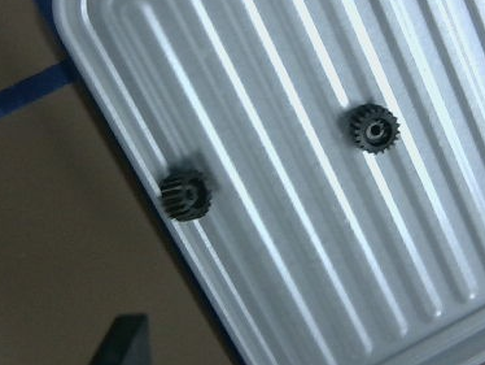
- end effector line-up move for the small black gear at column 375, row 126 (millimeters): right: 30, up: 35
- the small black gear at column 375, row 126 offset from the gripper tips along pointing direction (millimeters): 122
